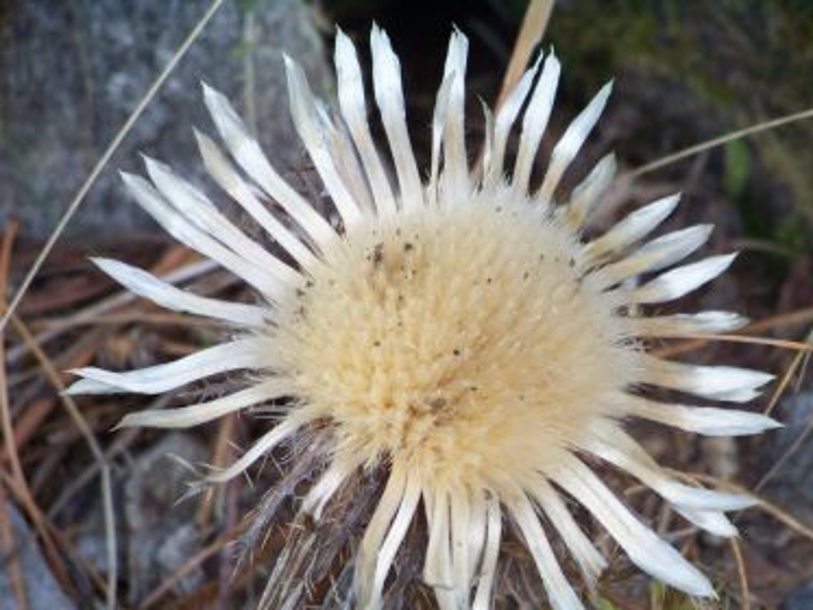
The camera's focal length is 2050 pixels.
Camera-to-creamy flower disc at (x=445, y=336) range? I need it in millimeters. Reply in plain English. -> 231 mm.
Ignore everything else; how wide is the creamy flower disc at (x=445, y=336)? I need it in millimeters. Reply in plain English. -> Something like 78 mm.
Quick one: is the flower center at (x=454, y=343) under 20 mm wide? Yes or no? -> No.
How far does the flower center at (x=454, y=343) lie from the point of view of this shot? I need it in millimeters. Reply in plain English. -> The flower center at (x=454, y=343) sits about 231 mm away.
